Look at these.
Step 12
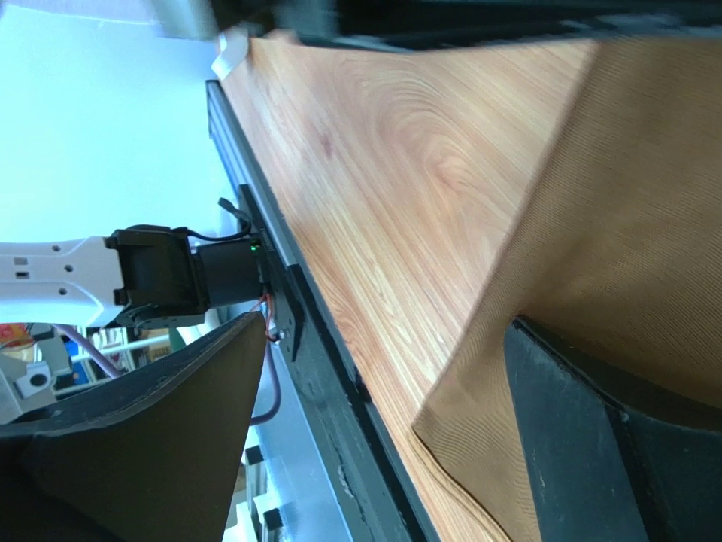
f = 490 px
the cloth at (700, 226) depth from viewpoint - 4.0 inches.
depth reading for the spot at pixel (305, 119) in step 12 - 12.9 inches.
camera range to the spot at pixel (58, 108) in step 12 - 24.5 inches.
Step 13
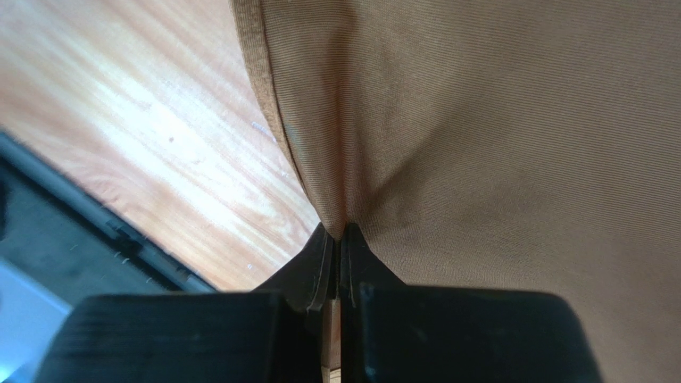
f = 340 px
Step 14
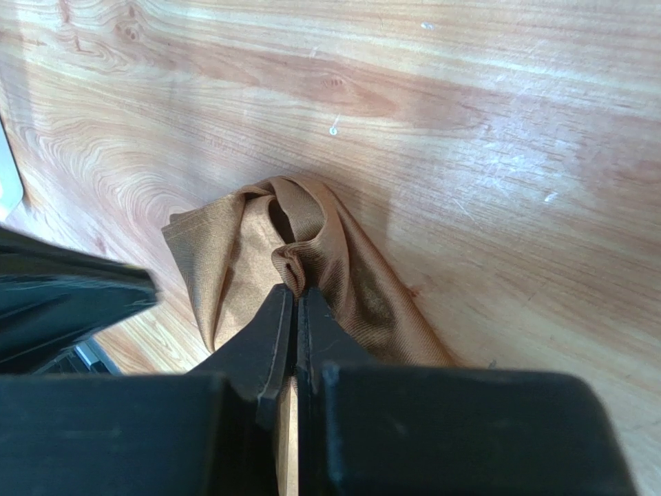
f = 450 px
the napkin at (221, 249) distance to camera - 7.2 inches.
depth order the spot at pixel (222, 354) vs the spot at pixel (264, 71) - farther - The spot at pixel (264, 71).
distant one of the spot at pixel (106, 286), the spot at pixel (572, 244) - The spot at pixel (106, 286).
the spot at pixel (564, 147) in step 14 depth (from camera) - 4.3 inches.
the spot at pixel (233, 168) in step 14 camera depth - 7.7 inches.
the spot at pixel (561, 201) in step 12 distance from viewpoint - 5.4 inches.
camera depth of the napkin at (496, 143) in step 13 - 4.4 inches.
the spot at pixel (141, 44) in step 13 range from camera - 5.5 inches.
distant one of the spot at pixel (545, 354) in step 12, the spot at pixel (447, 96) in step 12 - The spot at pixel (447, 96) in step 12.
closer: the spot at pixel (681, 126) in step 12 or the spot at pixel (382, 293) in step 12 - The spot at pixel (681, 126) in step 12.
